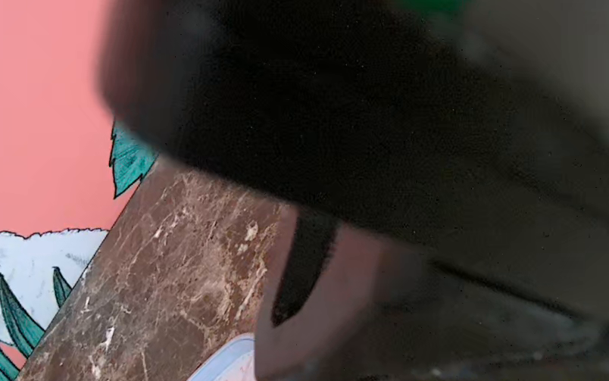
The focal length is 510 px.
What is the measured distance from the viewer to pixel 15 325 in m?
0.51

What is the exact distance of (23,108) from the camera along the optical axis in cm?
48.6

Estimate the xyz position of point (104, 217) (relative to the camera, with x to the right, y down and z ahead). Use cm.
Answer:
(-20.8, 3.1, 55.0)

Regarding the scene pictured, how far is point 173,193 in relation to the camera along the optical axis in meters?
0.49

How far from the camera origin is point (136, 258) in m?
0.47

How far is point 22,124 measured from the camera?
0.49 meters

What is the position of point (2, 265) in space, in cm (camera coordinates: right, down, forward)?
(-28.5, 7.0, 49.4)

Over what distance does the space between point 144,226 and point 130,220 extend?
2.4 centimetres

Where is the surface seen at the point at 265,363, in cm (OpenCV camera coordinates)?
(-0.8, 3.3, 9.8)

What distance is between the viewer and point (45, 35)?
489mm

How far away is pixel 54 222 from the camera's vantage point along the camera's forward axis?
1.702ft

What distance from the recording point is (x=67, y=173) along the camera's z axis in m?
0.52

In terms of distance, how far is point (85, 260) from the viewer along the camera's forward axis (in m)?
0.55
